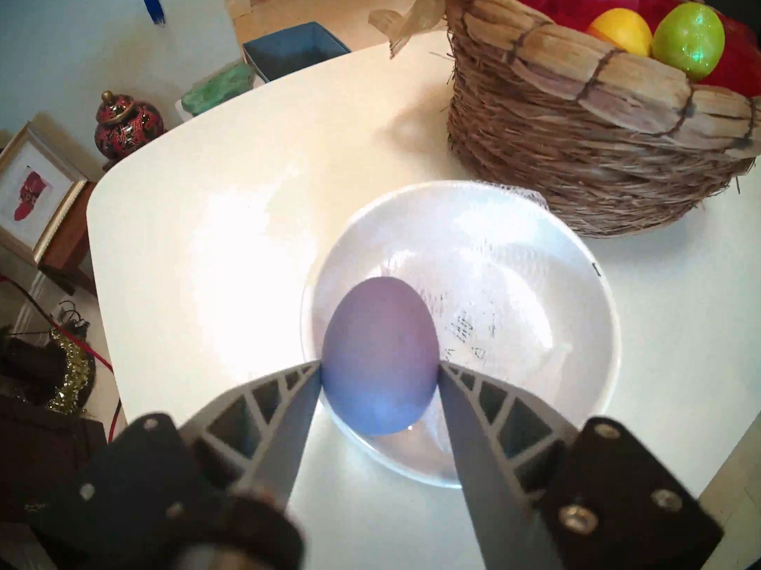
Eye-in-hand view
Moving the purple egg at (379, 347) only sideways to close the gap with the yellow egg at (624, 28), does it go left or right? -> right
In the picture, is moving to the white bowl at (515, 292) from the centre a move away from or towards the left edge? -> away from
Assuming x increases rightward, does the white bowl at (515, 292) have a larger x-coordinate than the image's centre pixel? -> yes
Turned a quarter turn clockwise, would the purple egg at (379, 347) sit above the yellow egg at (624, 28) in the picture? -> yes
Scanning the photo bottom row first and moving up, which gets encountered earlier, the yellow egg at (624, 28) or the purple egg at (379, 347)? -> the purple egg
